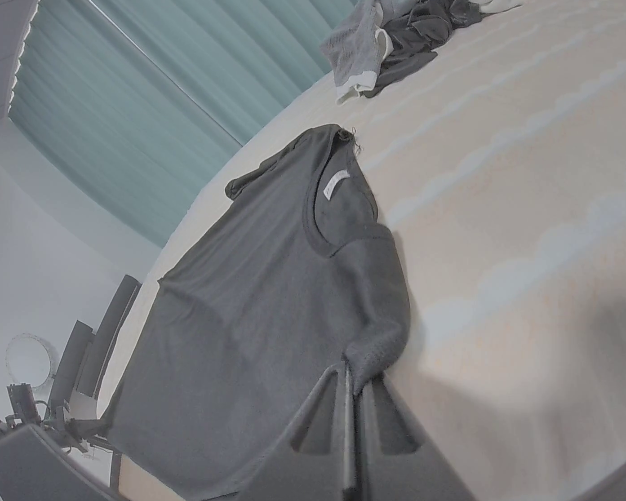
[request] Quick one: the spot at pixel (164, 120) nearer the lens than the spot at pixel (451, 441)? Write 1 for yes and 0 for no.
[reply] 0
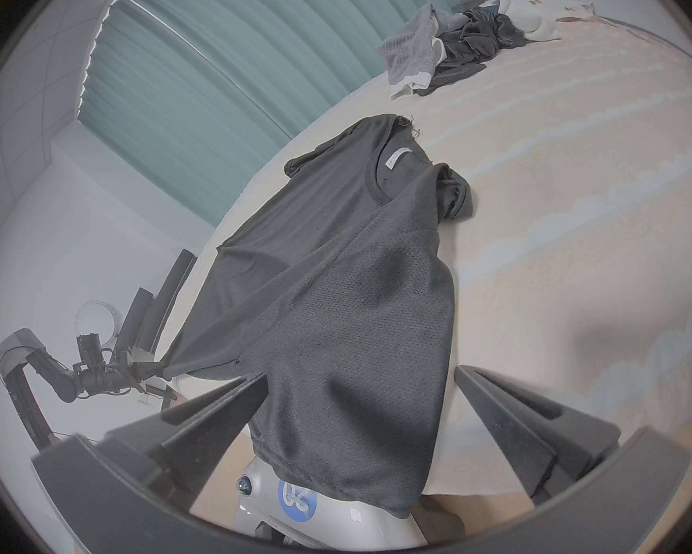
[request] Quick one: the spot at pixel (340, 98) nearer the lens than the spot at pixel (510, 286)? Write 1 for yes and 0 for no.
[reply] 0
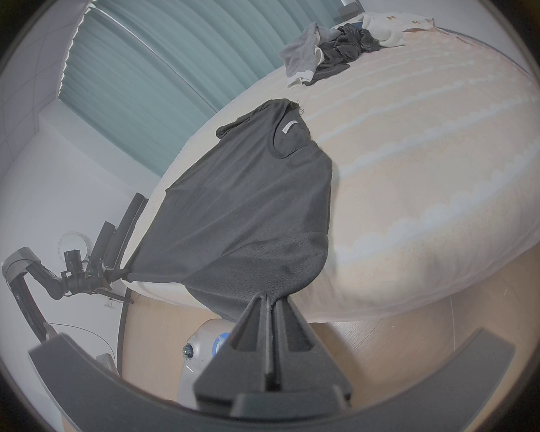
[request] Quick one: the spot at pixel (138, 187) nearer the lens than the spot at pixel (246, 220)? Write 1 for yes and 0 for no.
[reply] 0
